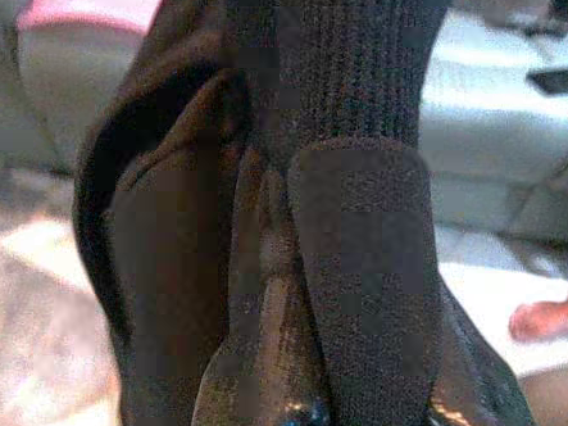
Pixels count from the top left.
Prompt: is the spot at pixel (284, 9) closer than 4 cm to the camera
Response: no

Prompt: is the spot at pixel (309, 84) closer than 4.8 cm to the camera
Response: no

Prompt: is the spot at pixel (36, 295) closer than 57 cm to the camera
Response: no

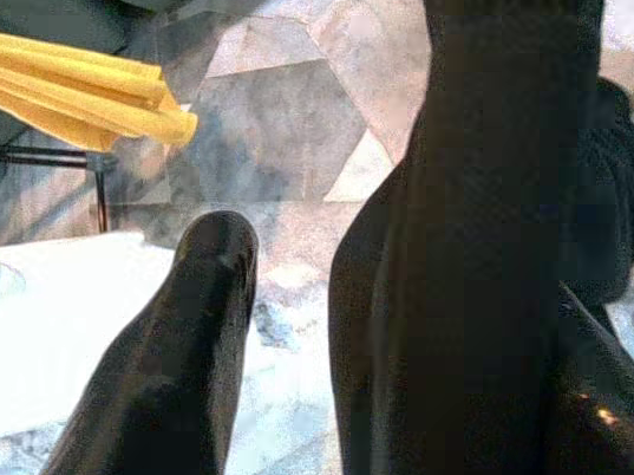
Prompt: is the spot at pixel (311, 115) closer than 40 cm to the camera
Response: no

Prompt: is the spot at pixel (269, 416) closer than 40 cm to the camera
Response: no

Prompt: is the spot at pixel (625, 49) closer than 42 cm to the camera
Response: no

